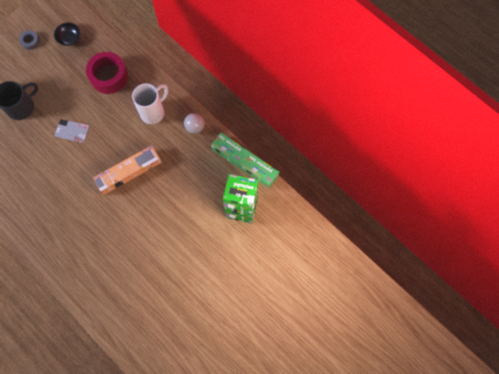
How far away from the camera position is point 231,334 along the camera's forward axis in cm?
145.2

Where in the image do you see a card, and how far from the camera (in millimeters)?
[71, 131], 1615 millimeters

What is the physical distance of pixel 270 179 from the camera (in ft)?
5.02

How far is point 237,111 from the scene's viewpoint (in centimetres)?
232.1

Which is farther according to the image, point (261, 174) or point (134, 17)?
point (134, 17)

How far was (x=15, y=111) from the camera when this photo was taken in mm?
1573

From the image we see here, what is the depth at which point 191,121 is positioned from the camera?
1.56m

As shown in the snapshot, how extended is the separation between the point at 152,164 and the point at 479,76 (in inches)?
59.48

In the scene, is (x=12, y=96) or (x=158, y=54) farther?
(x=158, y=54)

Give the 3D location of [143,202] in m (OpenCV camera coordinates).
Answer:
(-0.290, 0.041, 1.554)

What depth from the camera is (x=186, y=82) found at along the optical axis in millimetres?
2360

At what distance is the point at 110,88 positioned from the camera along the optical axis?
1619 millimetres

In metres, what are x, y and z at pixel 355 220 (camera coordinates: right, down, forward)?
(0.408, 0.130, 2.186)

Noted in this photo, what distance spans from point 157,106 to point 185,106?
0.12m

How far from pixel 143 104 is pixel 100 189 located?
279mm

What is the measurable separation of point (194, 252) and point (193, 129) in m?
0.34

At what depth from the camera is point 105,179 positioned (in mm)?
1535

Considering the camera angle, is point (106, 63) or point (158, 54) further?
point (158, 54)
